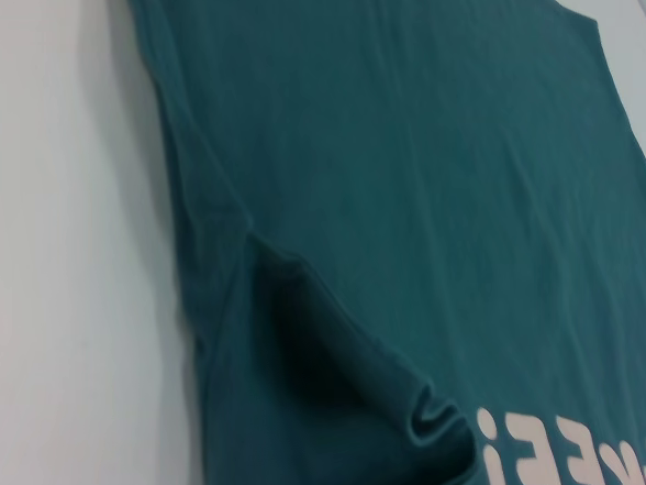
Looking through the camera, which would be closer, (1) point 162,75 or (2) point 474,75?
(1) point 162,75

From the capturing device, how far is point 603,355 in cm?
39.4

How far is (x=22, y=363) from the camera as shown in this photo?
179 millimetres

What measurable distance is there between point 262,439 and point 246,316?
41 mm

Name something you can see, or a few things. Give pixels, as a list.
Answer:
- bunched ridge (426,412)

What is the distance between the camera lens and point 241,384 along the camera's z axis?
0.214 meters

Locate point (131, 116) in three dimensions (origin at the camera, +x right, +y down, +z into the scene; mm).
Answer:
(-70, -46, 245)

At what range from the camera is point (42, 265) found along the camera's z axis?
0.641 feet

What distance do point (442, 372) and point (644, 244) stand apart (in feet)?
1.016

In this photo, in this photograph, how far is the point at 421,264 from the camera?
0.317 m

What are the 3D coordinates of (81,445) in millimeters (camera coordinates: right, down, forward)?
(-65, 54, 179)

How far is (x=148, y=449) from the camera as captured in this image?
0.626 ft

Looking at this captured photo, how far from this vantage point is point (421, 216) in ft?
1.108

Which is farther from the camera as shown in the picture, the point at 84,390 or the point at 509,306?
the point at 509,306

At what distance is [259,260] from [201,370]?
0.160 ft

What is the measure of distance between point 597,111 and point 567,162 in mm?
128

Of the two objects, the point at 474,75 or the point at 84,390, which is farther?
the point at 474,75

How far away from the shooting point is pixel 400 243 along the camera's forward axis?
31.4 cm
